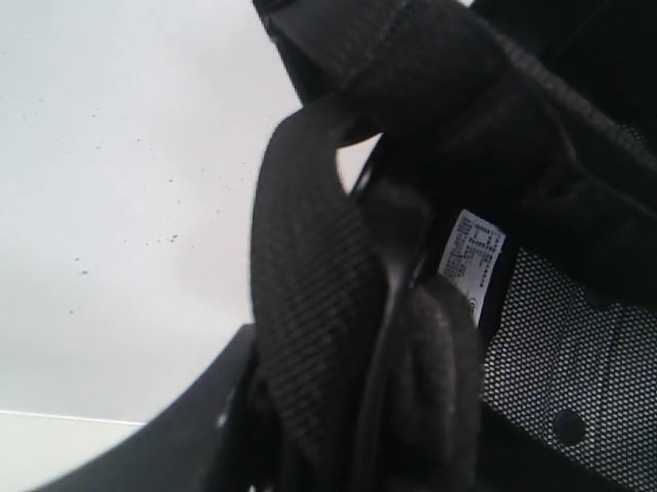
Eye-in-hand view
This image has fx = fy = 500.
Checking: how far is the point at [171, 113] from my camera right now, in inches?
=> approx. 20.4 inches
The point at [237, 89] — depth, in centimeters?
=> approx. 50.9 centimeters
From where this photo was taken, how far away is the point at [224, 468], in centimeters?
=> approx. 6.2 centimeters
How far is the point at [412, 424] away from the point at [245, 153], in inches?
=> approx. 20.4 inches
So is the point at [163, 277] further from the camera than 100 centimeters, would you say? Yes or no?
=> no
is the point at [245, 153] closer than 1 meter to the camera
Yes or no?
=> yes
